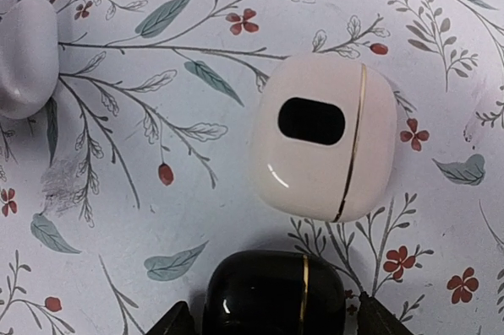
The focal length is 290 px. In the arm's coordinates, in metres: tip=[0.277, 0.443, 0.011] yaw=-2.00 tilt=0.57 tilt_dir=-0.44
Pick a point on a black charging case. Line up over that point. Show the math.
Black charging case: at (275, 312)
Going straight down, the gripper lands at: (275, 315)
Error right in the picture ≈ 0.000 m
Error up in the picture ≈ 0.008 m
Picture right, in the arm's axes = (cos(yaw), sin(yaw)) = (cos(-2.00), sin(-2.00)) = (-0.416, -0.909)
Picture up, in the arm's axes = (-sin(yaw), cos(yaw)) = (0.909, -0.416)
Move = error right × picture right + error up × picture up = 0.000 × (-0.416, -0.909) + 0.008 × (0.909, -0.416) = (0.007, -0.003) m
Target = tip + move = (0.277, 0.443) + (0.007, -0.003) = (0.284, 0.440) m
Length of the move = √(0.007² + (-0.003)²) = 0.008 m
Lined up before moving (within 0.02 m)? 0.008 < 0.02, so yes
